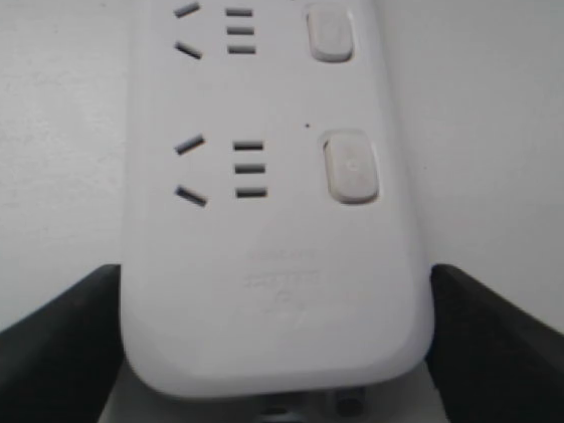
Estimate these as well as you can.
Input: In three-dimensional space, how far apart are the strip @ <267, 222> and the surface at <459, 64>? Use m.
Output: Roughly 0.103 meters in a straight line.
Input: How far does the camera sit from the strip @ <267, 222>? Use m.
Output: Roughly 0.119 meters from the viewpoint.
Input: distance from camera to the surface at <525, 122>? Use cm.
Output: Estimated at 17.1 centimeters.
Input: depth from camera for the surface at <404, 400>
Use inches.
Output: Approximately 5.4 inches.
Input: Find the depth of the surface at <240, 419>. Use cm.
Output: Estimated at 13.0 centimeters.
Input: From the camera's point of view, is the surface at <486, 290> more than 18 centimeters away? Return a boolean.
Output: false
